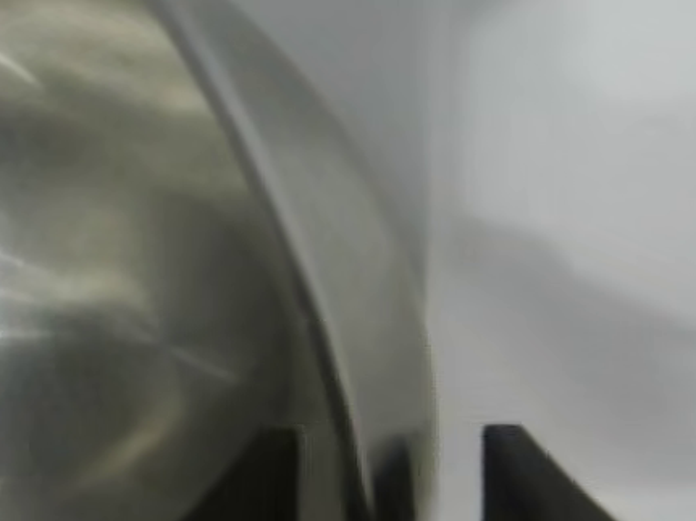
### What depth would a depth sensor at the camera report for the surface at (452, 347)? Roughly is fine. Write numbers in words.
Fifteen centimetres

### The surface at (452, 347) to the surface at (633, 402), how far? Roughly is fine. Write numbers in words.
Three centimetres

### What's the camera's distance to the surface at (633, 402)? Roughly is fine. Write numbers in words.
Fourteen centimetres

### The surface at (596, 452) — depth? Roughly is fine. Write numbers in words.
Fourteen centimetres

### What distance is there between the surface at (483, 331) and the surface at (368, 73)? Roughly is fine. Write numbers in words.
Five centimetres

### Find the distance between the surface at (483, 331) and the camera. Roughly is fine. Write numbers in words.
Fifteen centimetres

